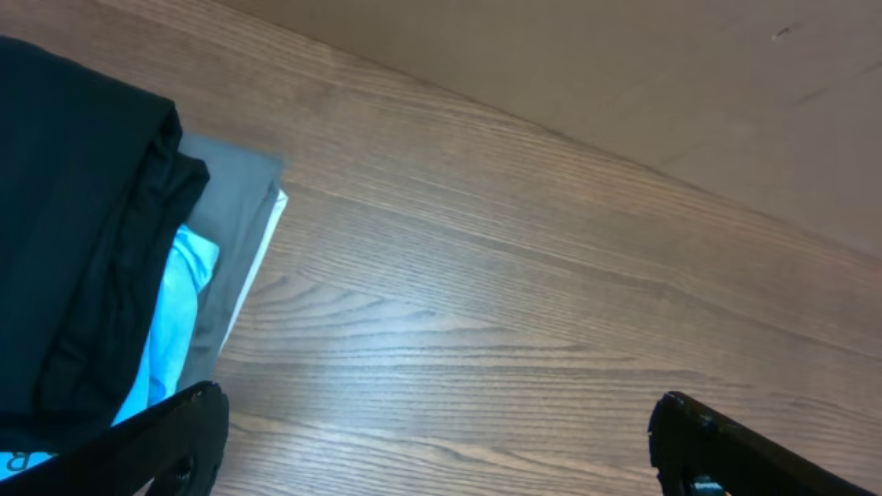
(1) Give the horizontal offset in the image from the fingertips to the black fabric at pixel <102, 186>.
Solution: 180 millimetres left
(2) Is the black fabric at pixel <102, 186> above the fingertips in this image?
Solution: yes
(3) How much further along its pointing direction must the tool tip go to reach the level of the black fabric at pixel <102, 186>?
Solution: around 155 millimetres
